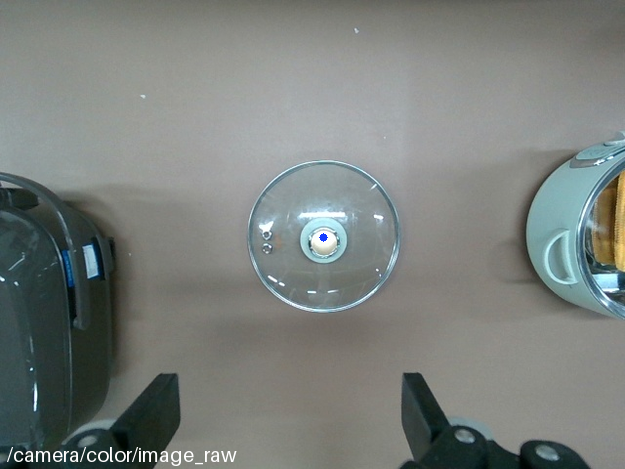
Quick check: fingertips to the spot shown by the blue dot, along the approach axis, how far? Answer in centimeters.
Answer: 38.6
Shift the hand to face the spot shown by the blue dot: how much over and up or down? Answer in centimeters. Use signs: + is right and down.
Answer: (2.1, -3.0)
